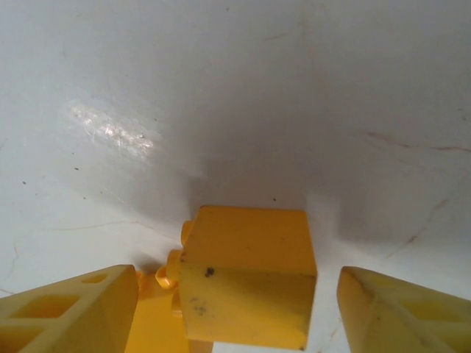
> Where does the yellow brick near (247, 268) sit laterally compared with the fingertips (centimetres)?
Best guess: 0.2 cm right.
